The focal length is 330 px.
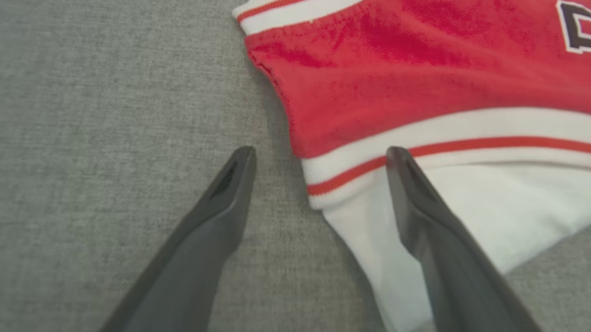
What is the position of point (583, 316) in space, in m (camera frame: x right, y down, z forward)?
(0.098, 0.052, 0.108)

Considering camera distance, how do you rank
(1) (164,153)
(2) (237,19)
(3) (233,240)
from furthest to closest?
(2) (237,19) > (1) (164,153) > (3) (233,240)

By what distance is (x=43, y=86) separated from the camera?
0.110 meters

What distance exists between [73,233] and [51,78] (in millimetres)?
56

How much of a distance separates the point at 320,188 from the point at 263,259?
0.088 feet

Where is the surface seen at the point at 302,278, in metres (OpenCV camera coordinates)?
(0.002, 0.033, 0.099)

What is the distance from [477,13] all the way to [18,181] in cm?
17.7

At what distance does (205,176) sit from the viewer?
0.106 meters

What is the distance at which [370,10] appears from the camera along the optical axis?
0.121 metres

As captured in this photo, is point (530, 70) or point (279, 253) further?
point (530, 70)

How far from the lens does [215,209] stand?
81 millimetres

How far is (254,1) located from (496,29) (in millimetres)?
104

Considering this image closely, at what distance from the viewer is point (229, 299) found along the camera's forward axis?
0.094 metres

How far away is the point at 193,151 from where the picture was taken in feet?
0.356

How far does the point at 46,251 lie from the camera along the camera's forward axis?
0.092 metres

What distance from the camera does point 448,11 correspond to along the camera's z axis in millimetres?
127

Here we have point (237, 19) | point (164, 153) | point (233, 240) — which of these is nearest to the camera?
point (233, 240)

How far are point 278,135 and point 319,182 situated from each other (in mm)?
24

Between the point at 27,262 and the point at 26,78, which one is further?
the point at 26,78

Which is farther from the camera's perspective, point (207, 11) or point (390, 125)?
point (207, 11)

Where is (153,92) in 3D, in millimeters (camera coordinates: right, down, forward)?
(-50, -26, 115)

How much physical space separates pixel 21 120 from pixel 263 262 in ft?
0.294

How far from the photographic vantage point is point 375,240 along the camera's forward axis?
0.102 m
